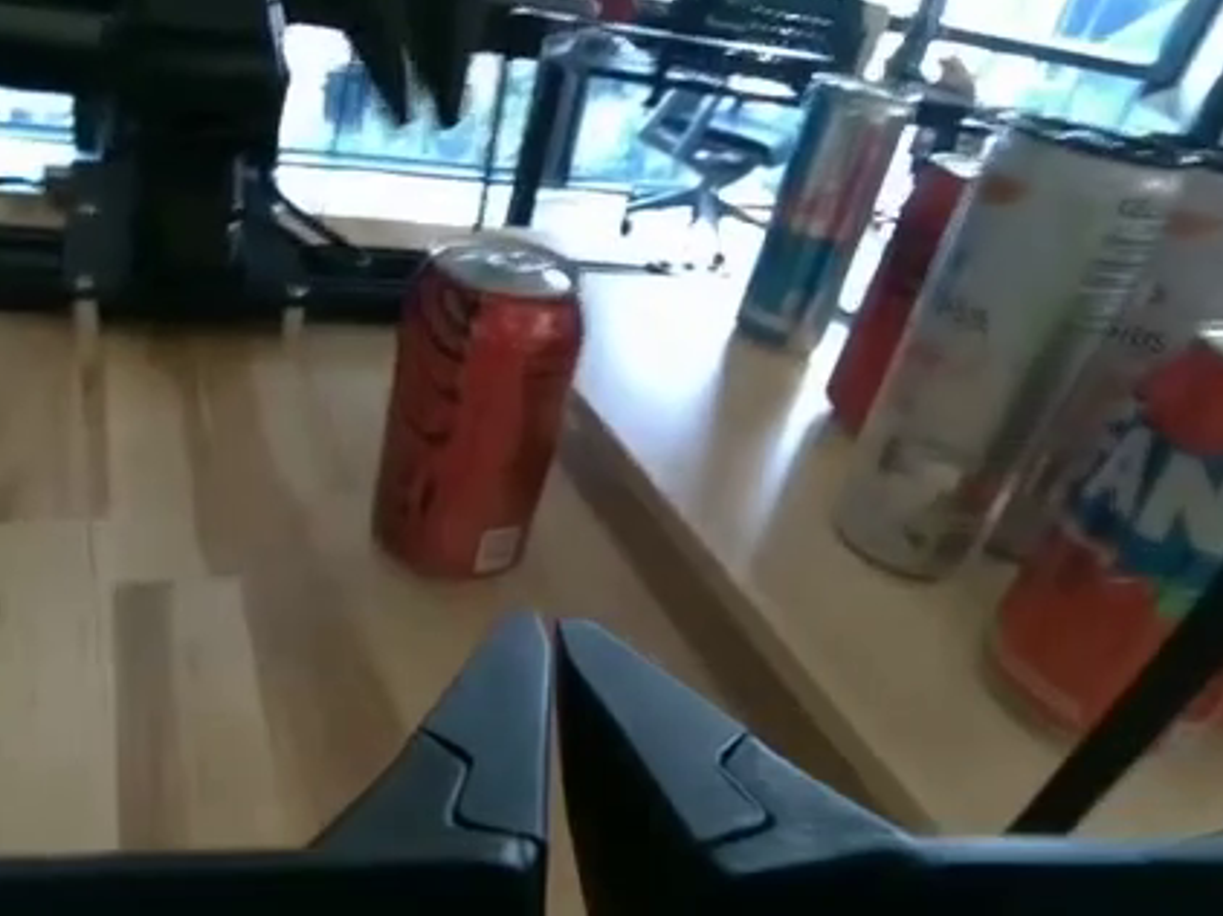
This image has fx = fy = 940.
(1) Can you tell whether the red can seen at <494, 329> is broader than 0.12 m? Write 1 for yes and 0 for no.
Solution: 0
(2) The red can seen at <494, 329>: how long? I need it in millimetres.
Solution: Maybe 131 mm.
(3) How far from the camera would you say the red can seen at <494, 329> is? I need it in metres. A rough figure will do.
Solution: Somewhere near 0.31 m.
